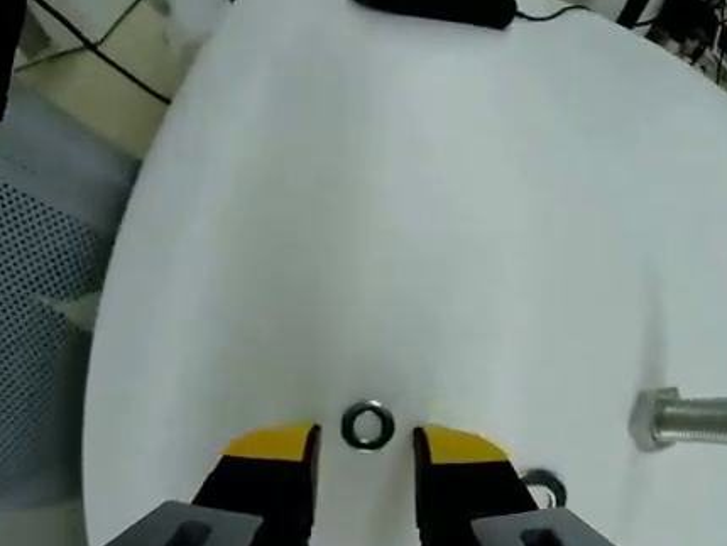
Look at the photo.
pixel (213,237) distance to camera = 14.0 centimetres
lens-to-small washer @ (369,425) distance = 12.0 centimetres
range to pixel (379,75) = 16.6 centimetres
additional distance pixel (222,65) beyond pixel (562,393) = 4.7 centimetres
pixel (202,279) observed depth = 13.5 centimetres
